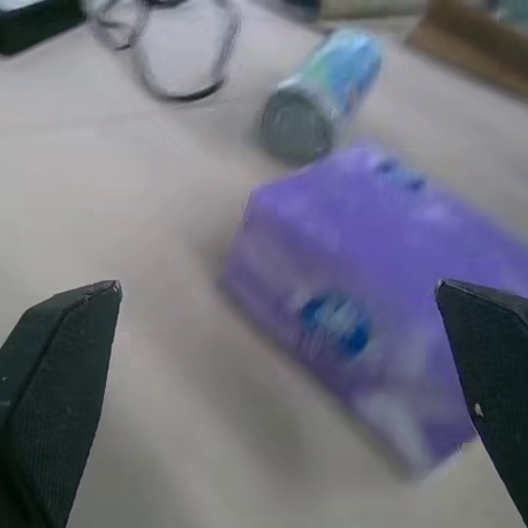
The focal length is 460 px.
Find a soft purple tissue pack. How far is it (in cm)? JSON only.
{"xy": [345, 247], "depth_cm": 16.1}
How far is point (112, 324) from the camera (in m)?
0.097
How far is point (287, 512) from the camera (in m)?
0.142
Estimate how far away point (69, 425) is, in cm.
7.2
